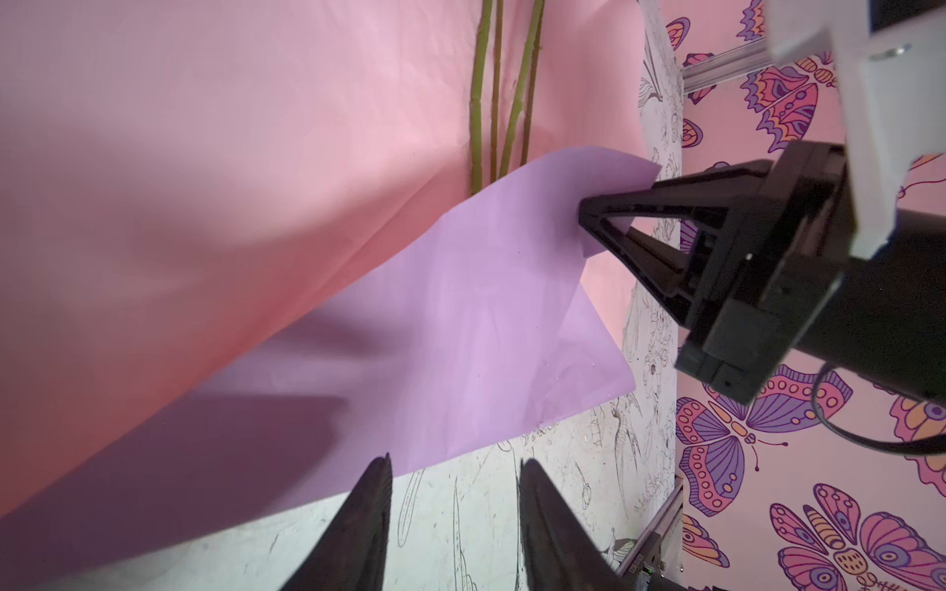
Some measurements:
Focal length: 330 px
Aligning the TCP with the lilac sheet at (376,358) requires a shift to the left.
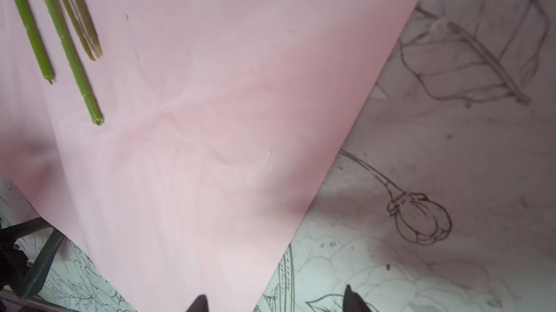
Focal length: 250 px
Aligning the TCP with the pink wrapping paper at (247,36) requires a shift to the left.
